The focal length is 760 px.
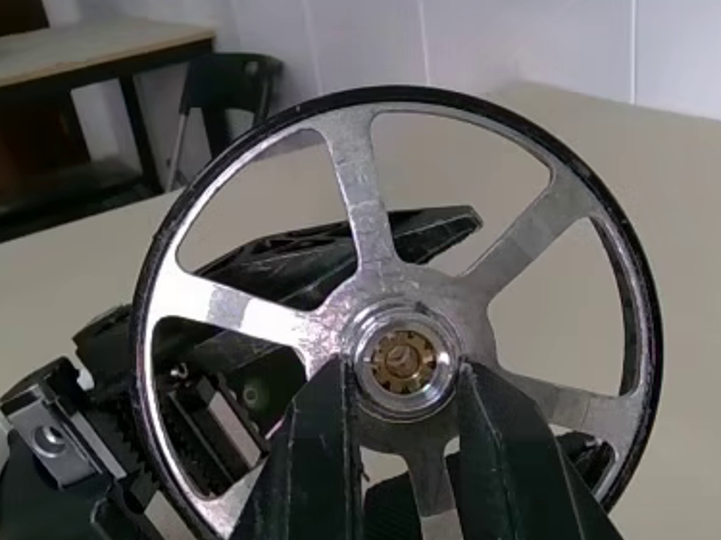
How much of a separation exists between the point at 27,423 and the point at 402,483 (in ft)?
0.251

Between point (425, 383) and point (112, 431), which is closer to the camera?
point (425, 383)

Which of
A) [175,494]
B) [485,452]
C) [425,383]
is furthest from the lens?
[175,494]

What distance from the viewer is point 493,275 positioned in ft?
0.346

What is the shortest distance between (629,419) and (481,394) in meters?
0.031

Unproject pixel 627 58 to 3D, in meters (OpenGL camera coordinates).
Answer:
(0.288, 0.229, -0.836)

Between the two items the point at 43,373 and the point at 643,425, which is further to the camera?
the point at 43,373

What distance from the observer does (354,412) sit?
0.290ft

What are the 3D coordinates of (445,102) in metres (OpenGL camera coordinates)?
(0.011, 0.023, -0.104)

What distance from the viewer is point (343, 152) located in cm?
10.4

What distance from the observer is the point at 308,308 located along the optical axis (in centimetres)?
11.2

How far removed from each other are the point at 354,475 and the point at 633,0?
832 millimetres

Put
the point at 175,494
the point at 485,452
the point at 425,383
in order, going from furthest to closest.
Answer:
the point at 175,494
the point at 425,383
the point at 485,452

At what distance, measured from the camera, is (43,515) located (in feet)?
0.435

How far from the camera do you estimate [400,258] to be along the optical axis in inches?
4.48

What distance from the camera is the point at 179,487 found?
131 mm

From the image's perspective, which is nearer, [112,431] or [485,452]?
[485,452]

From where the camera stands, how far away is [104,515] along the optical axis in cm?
12.7

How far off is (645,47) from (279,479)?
0.834m

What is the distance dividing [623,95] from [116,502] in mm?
839

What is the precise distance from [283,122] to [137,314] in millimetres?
34

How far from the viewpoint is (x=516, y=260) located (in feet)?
0.348

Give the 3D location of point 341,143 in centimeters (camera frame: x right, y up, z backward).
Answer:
(-0.3, 1.7, -10.3)
